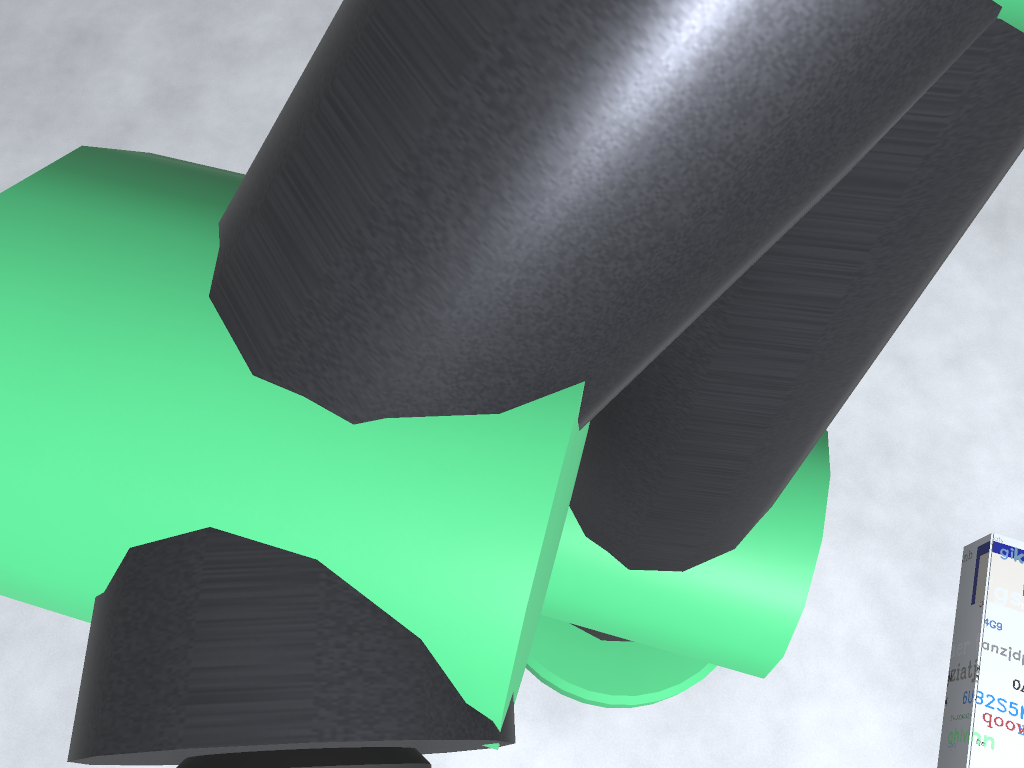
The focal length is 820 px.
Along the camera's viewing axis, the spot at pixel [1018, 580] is 17.3 inches out.
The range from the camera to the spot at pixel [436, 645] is 5.6 inches.
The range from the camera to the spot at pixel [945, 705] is 17.4 inches.
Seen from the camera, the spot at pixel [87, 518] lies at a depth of 5.8 inches.
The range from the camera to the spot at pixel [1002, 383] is 20.6 inches.
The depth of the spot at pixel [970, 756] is 15.9 inches.
